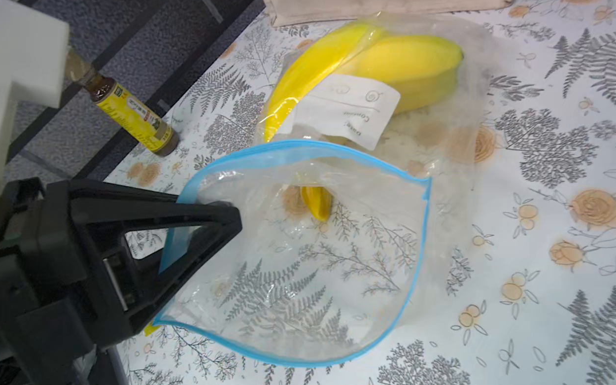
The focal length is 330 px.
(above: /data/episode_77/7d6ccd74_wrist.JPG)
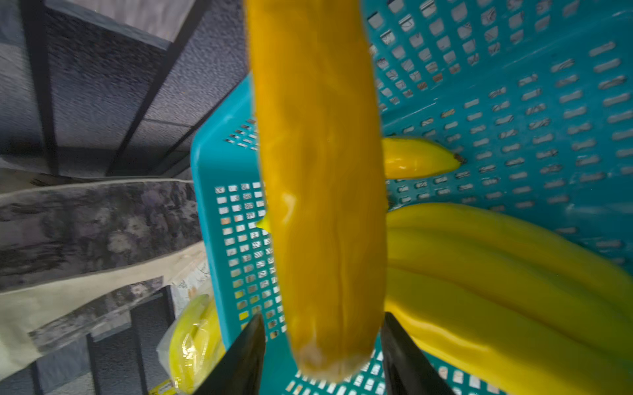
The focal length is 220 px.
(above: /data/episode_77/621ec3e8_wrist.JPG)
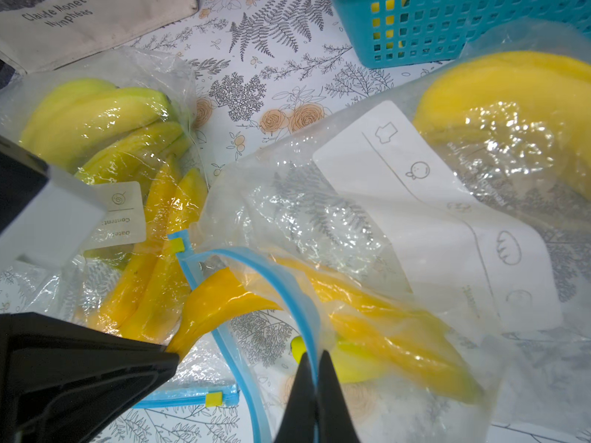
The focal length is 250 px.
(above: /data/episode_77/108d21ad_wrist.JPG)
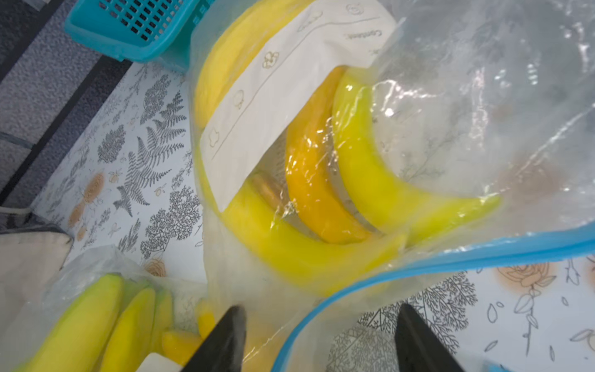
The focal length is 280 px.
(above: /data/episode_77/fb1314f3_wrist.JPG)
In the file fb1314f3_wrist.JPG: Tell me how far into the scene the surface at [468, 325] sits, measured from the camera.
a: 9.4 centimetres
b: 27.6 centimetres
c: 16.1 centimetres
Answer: c
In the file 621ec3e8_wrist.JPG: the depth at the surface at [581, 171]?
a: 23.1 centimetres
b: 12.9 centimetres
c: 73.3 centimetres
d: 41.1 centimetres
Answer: b
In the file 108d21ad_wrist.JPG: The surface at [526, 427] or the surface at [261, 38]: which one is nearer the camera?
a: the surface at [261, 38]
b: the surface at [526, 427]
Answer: b
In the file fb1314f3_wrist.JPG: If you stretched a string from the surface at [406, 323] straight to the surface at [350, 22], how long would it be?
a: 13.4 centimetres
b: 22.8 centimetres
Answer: a
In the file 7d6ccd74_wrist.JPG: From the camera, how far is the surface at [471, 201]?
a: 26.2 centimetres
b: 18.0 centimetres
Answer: a
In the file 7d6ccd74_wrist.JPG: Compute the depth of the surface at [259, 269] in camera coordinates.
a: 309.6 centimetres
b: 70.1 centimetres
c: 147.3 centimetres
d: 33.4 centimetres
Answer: d
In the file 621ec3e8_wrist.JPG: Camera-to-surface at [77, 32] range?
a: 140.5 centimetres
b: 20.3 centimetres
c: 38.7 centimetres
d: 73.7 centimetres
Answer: b
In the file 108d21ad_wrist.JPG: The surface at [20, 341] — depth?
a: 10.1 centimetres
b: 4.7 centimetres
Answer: a
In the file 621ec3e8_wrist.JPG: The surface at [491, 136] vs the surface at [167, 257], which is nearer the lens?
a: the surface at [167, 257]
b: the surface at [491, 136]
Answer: b
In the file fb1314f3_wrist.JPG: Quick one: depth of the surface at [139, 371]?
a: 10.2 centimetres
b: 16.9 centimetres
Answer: b
